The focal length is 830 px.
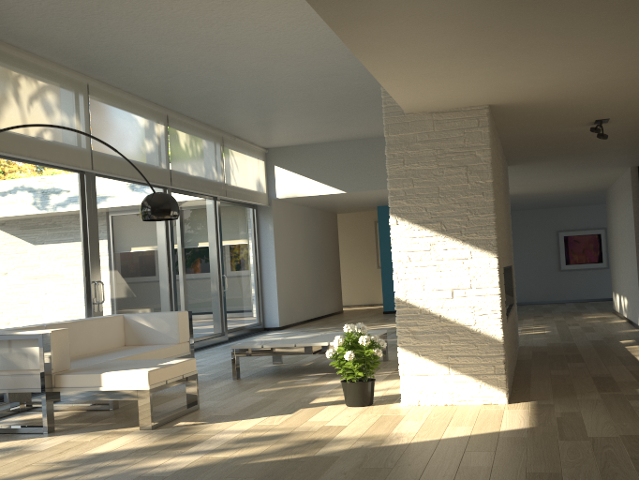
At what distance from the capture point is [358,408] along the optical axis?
5571 mm

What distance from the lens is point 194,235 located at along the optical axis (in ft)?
36.7

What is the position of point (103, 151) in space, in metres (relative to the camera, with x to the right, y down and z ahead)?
(-2.25, -0.92, 8.63)

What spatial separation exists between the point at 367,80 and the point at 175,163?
105 inches

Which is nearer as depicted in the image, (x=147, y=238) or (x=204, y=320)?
(x=147, y=238)

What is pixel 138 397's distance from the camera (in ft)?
17.1

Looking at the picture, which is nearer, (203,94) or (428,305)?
(428,305)

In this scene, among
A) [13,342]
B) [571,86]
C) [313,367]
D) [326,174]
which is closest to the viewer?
[571,86]

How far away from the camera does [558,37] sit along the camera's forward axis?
12.9 ft

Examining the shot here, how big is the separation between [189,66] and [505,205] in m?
3.37

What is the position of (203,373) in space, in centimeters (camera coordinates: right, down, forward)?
(-114, 132, 815)

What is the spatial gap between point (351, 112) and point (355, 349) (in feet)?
20.1

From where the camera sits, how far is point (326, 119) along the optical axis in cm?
1164

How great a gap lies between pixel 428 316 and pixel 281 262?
8800mm

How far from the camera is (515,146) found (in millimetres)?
7561

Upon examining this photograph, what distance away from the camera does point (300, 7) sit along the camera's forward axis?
263 inches

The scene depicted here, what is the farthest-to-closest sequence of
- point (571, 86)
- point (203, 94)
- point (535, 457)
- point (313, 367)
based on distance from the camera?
point (203, 94)
point (313, 367)
point (571, 86)
point (535, 457)

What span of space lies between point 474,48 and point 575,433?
2060 millimetres

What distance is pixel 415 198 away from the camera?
5569 millimetres

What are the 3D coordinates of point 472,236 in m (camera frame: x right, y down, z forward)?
(1.00, -0.02, 5.46)

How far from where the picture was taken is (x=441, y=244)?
5515mm

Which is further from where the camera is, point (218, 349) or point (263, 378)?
point (218, 349)

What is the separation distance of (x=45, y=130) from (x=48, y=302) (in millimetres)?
1574
